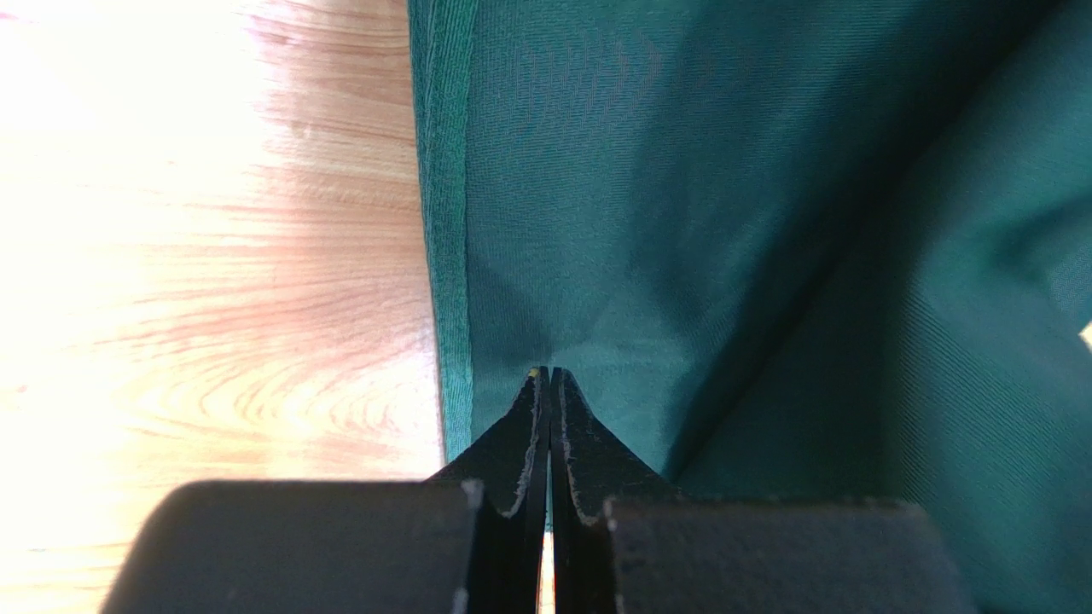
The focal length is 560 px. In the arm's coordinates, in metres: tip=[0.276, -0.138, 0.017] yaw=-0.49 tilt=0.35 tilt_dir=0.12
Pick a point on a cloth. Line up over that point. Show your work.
Cloth: pixel (756, 190)
Where the gripper would land: (540, 357)
Error right in the picture ≈ 0.056 m
Error up in the picture ≈ 0.046 m
Picture right, in the arm's axes = (cos(yaw), sin(yaw)) = (cos(-0.49), sin(-0.49)) = (0.882, -0.471)
Picture up, in the arm's axes = (-sin(yaw), cos(yaw)) = (0.471, 0.882)
Move = error right × picture right + error up × picture up = 0.056 × (0.882, -0.471) + 0.046 × (0.471, 0.882) = (0.071, 0.014) m
Target = tip + move = (0.276, -0.138) + (0.071, 0.014) = (0.347, -0.124) m
Distance to move = √(0.071² + 0.014²) = 0.072 m
Lined up before moving (within 0.02 m)? 0.072 ≥ 0.02, so no
